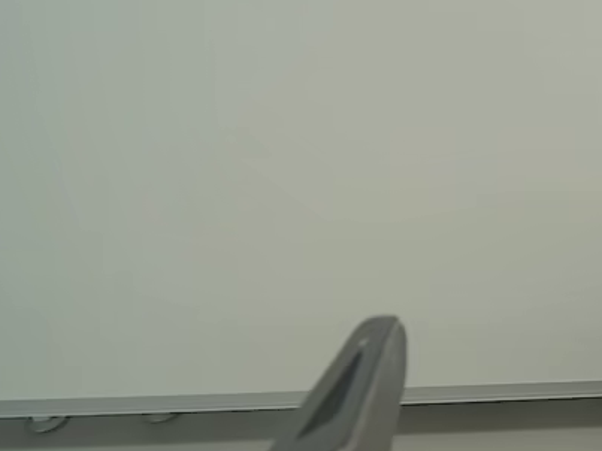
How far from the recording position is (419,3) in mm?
490

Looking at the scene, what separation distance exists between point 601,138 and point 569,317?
0.539 ft

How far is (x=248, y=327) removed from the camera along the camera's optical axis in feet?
2.121

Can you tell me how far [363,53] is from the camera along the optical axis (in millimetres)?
512

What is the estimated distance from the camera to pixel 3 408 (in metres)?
0.737

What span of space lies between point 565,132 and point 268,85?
21.0cm

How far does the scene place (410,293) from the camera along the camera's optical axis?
60.2 cm

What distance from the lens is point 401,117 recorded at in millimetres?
529

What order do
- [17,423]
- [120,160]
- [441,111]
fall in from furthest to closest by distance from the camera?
[17,423], [120,160], [441,111]

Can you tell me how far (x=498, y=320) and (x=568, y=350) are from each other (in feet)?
0.234

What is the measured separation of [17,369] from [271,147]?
319 mm

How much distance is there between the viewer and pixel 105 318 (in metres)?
0.665

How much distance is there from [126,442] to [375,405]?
28.67 inches

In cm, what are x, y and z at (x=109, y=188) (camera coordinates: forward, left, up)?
(60.0, 13.3, 2.5)

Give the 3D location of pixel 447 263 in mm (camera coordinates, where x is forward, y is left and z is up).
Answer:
(581, -114, -30)

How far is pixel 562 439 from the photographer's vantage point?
660 millimetres

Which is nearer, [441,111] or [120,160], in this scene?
[441,111]

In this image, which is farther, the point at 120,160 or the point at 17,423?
the point at 17,423

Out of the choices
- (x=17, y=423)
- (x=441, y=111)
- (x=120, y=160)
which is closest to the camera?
(x=441, y=111)

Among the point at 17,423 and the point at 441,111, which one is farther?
the point at 17,423

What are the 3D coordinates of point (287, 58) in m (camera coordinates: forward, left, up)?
(0.525, 0.006, 0.111)

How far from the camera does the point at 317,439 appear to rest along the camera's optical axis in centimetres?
8.6

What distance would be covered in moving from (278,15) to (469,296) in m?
0.257
